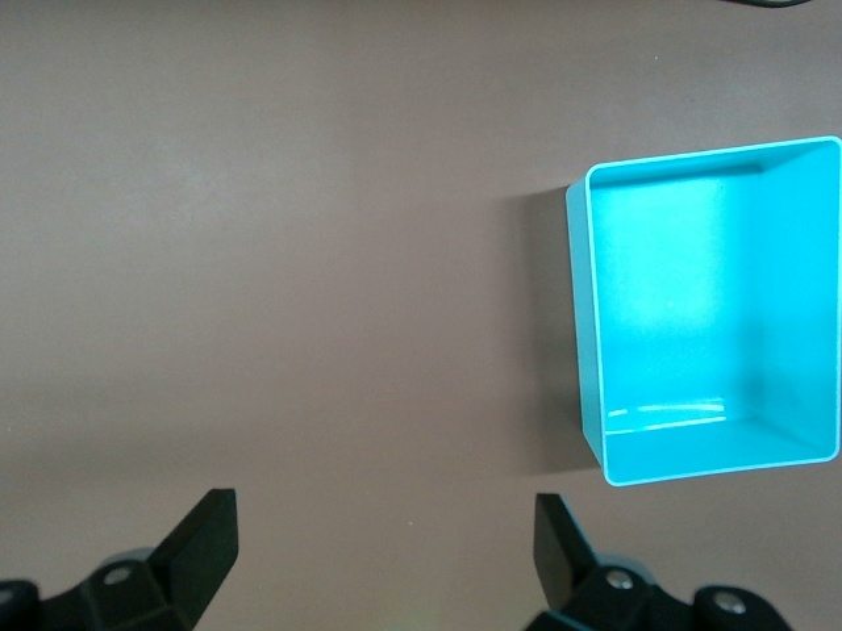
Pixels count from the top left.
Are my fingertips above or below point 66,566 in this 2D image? above
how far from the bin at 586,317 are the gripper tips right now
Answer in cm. 43.6 centimeters
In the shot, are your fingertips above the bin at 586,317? no
